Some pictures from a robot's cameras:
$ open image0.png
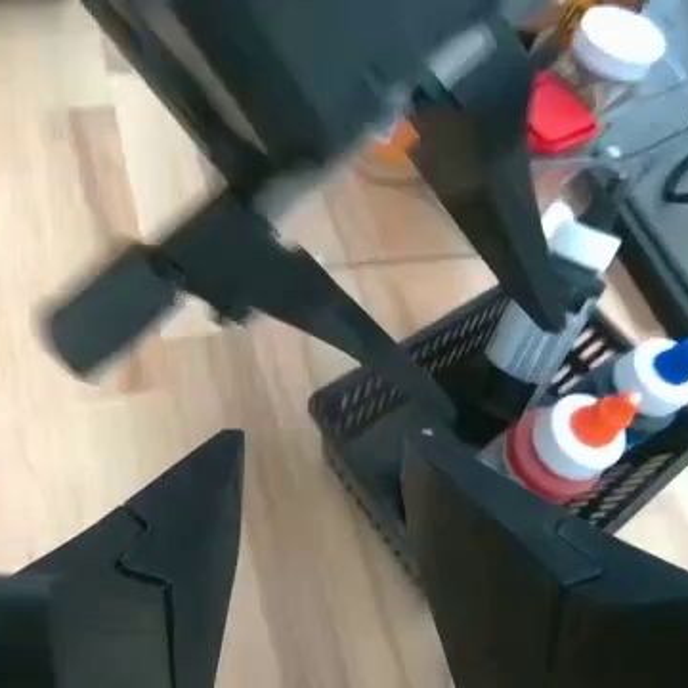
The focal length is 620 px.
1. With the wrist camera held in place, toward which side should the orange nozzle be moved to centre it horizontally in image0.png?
left
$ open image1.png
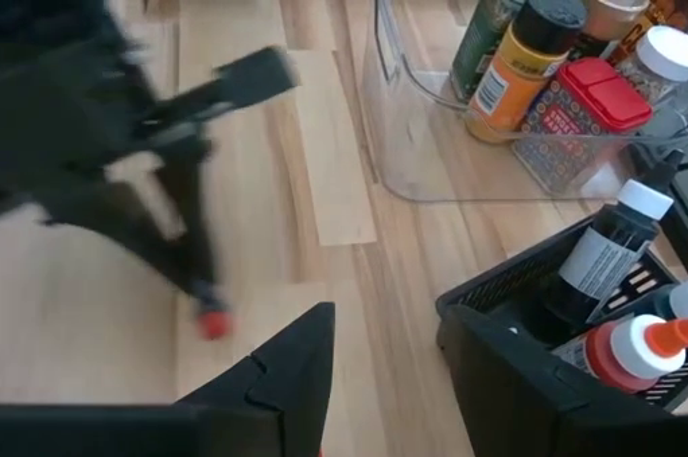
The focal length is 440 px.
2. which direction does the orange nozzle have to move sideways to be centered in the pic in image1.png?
left
